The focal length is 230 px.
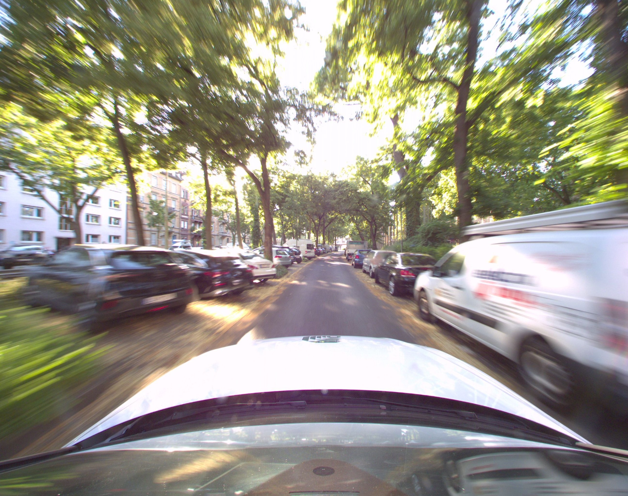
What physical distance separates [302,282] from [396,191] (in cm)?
722

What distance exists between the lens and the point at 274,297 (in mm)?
7577

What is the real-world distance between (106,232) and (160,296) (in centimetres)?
4208

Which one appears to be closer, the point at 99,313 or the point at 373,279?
the point at 99,313

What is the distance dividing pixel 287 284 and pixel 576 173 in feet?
31.0

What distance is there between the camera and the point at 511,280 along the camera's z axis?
9.30ft

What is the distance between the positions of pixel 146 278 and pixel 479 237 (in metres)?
5.93

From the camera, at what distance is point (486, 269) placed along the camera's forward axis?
325 cm

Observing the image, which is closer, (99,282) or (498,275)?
(498,275)

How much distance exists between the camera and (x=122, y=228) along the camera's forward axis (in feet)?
124

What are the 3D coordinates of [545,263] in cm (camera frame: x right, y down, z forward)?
(238, 18, 247)

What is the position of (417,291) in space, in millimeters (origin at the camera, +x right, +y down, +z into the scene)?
(2324, 1038, 5521)

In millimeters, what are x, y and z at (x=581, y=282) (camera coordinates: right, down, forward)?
(2339, 315, 2088)

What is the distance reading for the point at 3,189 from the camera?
24258 millimetres

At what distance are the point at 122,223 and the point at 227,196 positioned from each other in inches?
1265

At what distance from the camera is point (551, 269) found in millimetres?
2374

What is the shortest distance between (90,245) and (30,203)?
35081 mm

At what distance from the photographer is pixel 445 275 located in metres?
4.42

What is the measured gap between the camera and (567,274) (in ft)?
7.32

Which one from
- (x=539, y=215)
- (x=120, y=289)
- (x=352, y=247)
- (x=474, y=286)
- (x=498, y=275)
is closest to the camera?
(x=539, y=215)

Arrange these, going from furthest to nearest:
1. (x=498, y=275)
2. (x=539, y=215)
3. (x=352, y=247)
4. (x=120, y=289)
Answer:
(x=352, y=247)
(x=120, y=289)
(x=498, y=275)
(x=539, y=215)

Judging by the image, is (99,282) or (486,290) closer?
(486,290)

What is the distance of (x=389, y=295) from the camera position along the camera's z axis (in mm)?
7715
